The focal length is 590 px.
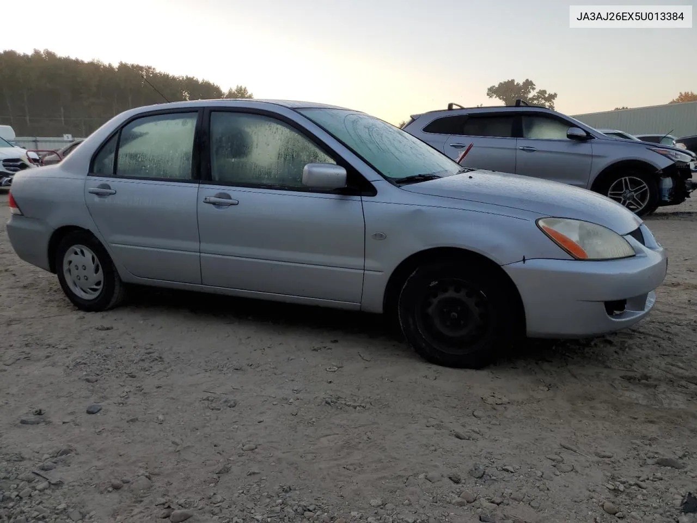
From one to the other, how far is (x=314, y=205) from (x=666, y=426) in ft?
7.49

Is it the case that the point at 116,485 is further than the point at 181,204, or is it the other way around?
the point at 181,204

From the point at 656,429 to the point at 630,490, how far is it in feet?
1.94

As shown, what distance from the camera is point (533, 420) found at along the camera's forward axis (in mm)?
2900

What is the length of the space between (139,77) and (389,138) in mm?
72806

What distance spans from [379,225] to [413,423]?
48.2 inches

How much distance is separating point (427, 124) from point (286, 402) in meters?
7.01

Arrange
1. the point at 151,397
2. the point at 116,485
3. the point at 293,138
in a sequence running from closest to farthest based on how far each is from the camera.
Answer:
the point at 116,485, the point at 151,397, the point at 293,138

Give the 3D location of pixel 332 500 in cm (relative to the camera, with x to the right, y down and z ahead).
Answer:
(-6, 93, 228)

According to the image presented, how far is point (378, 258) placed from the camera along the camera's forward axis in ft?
11.8

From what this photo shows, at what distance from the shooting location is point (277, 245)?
3.87 meters

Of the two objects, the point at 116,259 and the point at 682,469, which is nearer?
the point at 682,469

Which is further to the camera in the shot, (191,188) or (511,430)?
(191,188)

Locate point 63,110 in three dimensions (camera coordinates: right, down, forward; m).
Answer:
(-32.35, -17.08, 66.62)

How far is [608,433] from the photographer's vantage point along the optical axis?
2758 mm

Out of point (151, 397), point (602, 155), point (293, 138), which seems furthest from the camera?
point (602, 155)

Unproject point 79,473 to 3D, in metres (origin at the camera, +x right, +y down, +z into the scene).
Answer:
(-1.13, 0.89, 2.47)

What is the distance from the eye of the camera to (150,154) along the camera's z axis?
4.40m

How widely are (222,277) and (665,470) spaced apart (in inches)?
113

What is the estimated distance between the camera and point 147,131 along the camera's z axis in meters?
4.45

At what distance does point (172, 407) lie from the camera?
3.07 meters

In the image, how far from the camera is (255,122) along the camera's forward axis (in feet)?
13.3

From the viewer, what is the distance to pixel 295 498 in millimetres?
2293
